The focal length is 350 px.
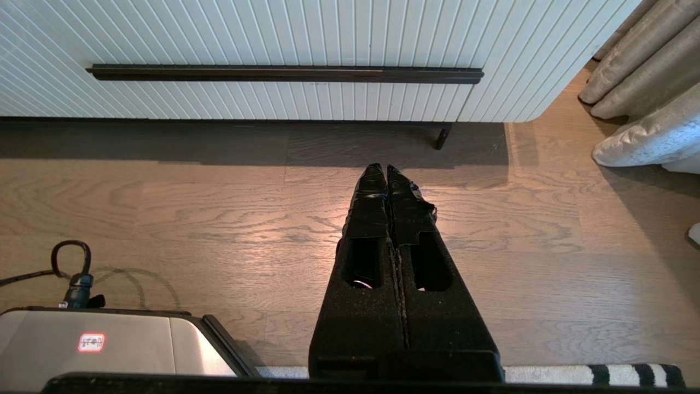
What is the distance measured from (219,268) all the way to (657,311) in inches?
33.00

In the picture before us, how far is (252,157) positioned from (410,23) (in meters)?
0.464

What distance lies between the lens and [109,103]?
625mm

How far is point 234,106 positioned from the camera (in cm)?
63.5

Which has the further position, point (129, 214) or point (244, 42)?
point (129, 214)

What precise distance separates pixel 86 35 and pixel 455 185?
0.671m

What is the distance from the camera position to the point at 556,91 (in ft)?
1.846

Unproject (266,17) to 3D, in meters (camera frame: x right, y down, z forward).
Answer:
(-0.111, -0.232, 0.445)

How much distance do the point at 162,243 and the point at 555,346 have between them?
0.785 meters

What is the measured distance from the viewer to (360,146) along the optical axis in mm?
782

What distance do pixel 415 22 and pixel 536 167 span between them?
470mm

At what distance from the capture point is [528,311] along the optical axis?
657 millimetres

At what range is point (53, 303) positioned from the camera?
674 mm

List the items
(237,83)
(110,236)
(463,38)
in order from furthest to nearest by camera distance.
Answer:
(110,236), (237,83), (463,38)

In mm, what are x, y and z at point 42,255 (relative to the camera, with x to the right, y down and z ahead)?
(-639, 114, 712)

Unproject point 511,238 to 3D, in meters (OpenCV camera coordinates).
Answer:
(0.316, 0.077, 0.704)

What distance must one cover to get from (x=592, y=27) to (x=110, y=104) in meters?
0.767

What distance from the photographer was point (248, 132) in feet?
2.627

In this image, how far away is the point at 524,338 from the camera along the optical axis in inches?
25.25

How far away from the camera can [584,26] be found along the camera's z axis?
0.441 meters

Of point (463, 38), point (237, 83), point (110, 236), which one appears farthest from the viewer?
point (110, 236)

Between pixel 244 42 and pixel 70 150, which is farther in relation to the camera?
pixel 70 150

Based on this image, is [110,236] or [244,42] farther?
[110,236]
